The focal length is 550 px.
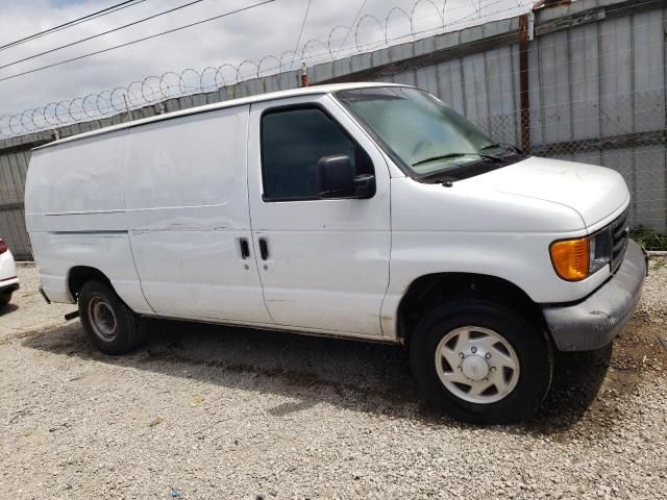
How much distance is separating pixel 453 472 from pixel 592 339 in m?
1.01

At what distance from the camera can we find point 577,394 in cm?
348

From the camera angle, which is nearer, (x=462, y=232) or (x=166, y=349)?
(x=462, y=232)

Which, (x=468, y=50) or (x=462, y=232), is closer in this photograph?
(x=462, y=232)

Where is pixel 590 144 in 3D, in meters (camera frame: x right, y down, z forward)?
(3.00, -1.23, 6.41)

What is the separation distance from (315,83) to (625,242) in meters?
5.62

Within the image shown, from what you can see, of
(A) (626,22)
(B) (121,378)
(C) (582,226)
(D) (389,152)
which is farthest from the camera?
(A) (626,22)

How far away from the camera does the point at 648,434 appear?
2.99 m

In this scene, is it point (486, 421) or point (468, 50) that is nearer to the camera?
point (486, 421)

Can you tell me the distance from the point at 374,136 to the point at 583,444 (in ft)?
6.99

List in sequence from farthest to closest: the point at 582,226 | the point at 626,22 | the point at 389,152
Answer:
the point at 626,22 > the point at 389,152 > the point at 582,226

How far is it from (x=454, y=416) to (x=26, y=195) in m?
4.83

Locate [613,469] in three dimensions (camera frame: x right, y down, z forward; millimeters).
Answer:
(1407, 1103, 2764)

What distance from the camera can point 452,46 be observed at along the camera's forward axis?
692cm

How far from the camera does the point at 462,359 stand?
10.8 feet

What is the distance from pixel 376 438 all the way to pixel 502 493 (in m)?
0.84

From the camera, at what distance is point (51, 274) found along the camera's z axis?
5.64m

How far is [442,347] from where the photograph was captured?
334cm

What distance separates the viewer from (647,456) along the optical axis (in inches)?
111

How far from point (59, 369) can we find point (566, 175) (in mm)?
4786

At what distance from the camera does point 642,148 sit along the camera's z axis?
6215 mm

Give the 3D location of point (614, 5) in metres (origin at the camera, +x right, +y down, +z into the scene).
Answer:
(3.06, -2.67, 6.00)

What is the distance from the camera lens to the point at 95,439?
3801mm
